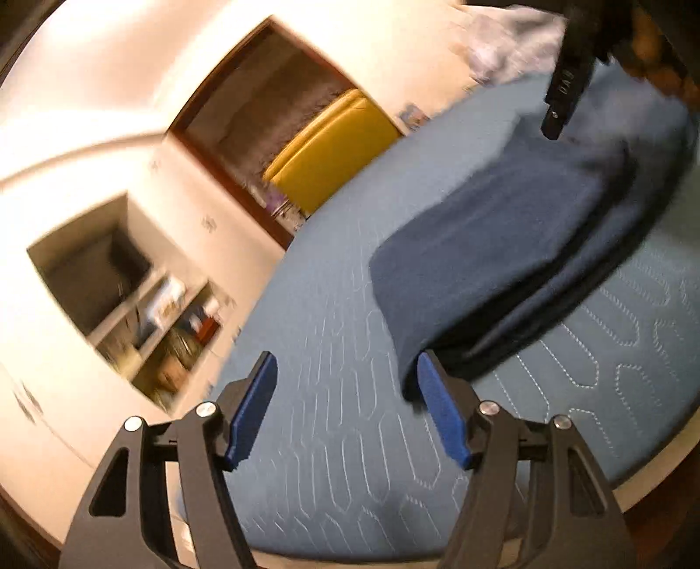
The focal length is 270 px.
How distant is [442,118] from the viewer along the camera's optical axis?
125.1 centimetres

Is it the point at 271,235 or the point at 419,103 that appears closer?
the point at 419,103

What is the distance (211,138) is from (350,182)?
102.12 inches

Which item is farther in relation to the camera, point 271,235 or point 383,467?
point 271,235

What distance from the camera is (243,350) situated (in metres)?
0.670

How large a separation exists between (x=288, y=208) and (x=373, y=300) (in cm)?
300.4

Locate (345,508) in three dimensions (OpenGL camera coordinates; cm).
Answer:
(-0.4, -17.0, -15.8)

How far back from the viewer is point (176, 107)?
1.906m

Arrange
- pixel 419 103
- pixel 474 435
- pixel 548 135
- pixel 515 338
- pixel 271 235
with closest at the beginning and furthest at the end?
pixel 474 435 < pixel 515 338 < pixel 548 135 < pixel 419 103 < pixel 271 235

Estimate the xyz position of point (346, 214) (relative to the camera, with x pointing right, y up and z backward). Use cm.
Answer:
(-1.4, 26.3, -95.0)

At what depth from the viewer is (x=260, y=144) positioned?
2.978m

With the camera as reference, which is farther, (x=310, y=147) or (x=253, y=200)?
(x=253, y=200)

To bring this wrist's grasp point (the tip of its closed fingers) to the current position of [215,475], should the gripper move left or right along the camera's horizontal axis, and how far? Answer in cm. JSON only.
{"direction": "left", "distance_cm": 3.3}

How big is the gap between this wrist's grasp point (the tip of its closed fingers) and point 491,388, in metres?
0.099

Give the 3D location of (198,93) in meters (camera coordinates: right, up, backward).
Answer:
(-1.670, 2.139, -2.045)

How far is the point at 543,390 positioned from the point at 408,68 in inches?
104.02

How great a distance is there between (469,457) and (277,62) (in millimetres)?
3793

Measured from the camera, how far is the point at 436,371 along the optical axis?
3.82 inches

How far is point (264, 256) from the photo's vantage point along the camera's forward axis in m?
2.551

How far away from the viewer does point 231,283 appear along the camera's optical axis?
77.39 inches

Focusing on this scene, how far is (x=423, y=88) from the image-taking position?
1.870 metres

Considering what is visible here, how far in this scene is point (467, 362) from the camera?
0.176 m

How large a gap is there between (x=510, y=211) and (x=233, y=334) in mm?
1785

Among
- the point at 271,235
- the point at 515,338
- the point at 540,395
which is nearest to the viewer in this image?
the point at 540,395

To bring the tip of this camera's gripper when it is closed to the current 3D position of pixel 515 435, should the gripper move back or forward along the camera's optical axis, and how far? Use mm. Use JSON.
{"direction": "back", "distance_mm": 73}

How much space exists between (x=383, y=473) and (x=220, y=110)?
3.928 metres

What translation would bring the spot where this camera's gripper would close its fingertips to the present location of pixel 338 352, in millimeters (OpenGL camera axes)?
(-14, -47, -205)
